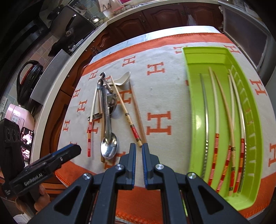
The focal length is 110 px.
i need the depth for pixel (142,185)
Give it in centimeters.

15.7 centimeters.

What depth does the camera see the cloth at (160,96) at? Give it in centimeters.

I'd estimate 20.9 centimeters.

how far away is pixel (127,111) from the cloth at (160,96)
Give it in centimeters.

About 7.9 centimeters apart.

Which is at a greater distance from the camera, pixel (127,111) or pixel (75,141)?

Pixel (75,141), I'd say.

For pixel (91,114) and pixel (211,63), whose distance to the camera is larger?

pixel (91,114)

